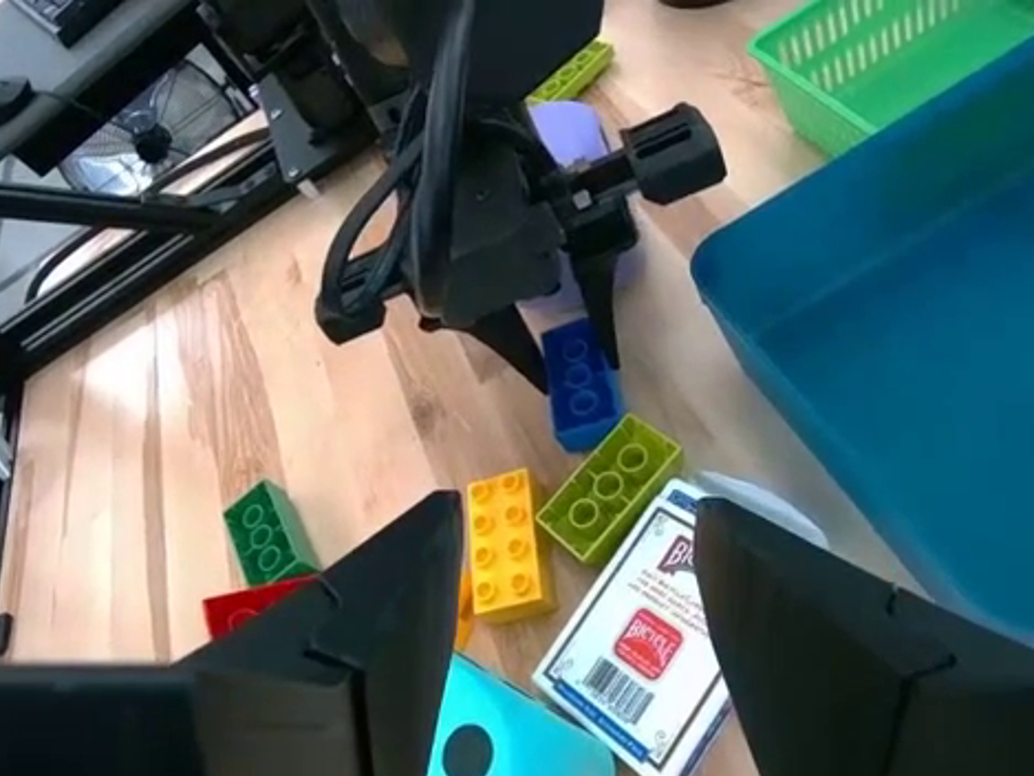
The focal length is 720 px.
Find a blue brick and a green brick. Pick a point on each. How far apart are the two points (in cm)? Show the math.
Blue brick: pixel (587, 404), depth ≈ 34.3 cm
Green brick: pixel (587, 516), depth ≈ 31.6 cm
Offset across the image ≈ 4.9 cm
Depth offset = 34.3 - 31.6 = 2.7 cm
Distance = sqrt(offset across the image^2 + depth offset^2) = sqrt(4.9^2 + 2.7^2) = 5.6 cm
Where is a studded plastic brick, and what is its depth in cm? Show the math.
Position in the image: (508, 554)
Edge pixels: (500, 474), (515, 619)
Size in the image = sqrt((515 - 500)^2 + (619 - 474)^2) = 146 px
Physical size ≈ 6.5 cm
Distance = focal length * physical size / size in the image = 720 * 6.5 / 146 = 32.1 cm
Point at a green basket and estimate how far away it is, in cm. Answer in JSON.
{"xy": [860, 58], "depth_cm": 38.9}
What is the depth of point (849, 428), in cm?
30.4
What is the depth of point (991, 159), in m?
0.317
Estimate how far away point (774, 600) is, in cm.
8.0
